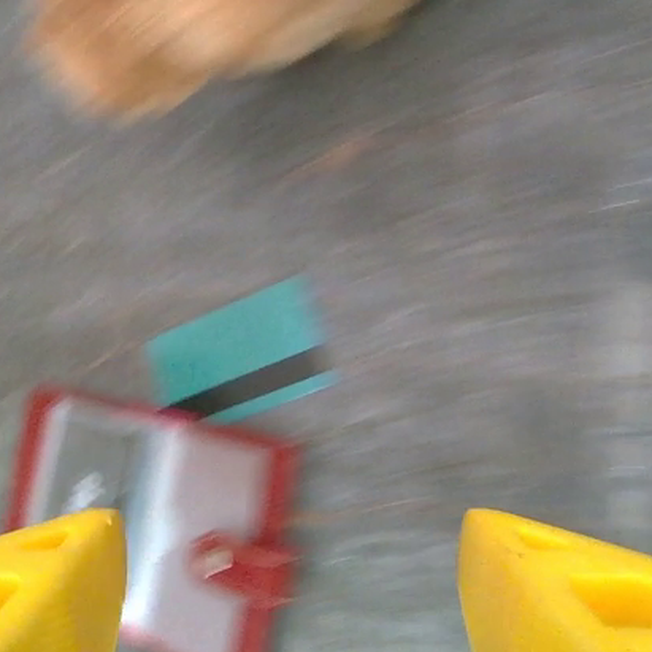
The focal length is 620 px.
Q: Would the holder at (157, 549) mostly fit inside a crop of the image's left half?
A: Yes
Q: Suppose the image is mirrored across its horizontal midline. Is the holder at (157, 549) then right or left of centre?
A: Left
